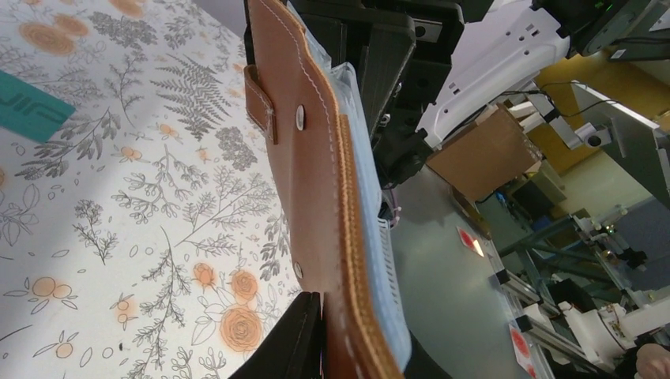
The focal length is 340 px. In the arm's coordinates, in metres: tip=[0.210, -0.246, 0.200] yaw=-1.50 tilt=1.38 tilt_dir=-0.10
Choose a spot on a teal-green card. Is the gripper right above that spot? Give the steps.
Teal-green card: pixel (30, 114)
Spot straight below the gripper: below the image
Gap right in the image ~ -0.166 m
Gap up in the image ~ 0.192 m
Image right, in the arm's axes = (cos(yaw), sin(yaw)) = (cos(-1.50), sin(-1.50)) = (0.071, -0.997)
Image up, in the arm's axes = (-sin(yaw), cos(yaw)) = (0.997, 0.071)
Move = gap right * image right + gap up * image up = -0.166 * (0.071, -0.997) + 0.192 * (0.997, 0.071) = (0.180, 0.179) m
Goal = tip + move = (0.210, -0.246) + (0.180, 0.179) = (0.390, -0.067) m
Length of the move = sqrt(0.180**2 + 0.179**2) = 0.254 m
Lined up (within 0.02 m)? 0.254 >= 0.02, so no
